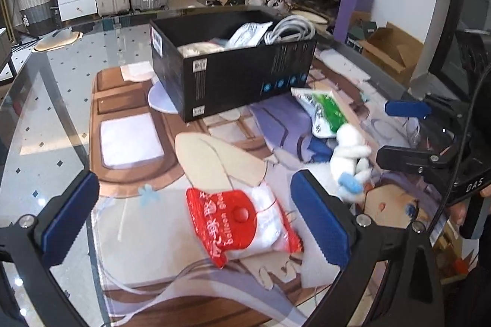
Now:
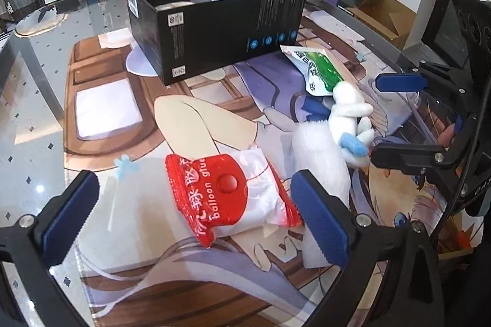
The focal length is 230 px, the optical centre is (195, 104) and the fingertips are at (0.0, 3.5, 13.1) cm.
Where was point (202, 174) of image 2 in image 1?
[219, 206]
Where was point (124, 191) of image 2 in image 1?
[146, 217]
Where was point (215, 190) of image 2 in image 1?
[230, 220]
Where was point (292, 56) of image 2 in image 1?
[301, 99]
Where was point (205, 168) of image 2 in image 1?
[222, 201]
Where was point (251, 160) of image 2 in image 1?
[261, 196]
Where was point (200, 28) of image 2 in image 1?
[220, 73]
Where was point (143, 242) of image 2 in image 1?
[163, 262]
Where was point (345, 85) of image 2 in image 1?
[348, 127]
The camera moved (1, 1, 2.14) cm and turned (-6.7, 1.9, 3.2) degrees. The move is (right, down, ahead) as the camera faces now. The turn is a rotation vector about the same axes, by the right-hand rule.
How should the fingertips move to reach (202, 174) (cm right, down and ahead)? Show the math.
In image 1: (219, 206)
Lens distortion: too large to triangulate
Estimated depth ≈ 12.3 cm
Right of the camera ≈ 0.4 cm
Down from the camera ≈ 3.9 cm
From the fingertips = (right, down, depth) − fingertips = (0.4, 3.9, 12.3) − (0.0, 3.5, 13.1) = (0.4, 0.4, -0.8) cm
If I closed now, would that point be between the fingertips? yes
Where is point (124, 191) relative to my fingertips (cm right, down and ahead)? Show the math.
In image 1: (146, 217)
Lens distortion: too large to triangulate
Estimated depth ≈ 13.8 cm
Right of the camera ≈ -4.7 cm
Down from the camera ≈ 5.7 cm
From the fingertips = (right, down, depth) − fingertips = (-4.7, 5.7, 13.8) − (0.0, 3.5, 13.1) = (-4.7, 2.2, 0.7) cm
If I closed now, would that point be between the fingertips? no
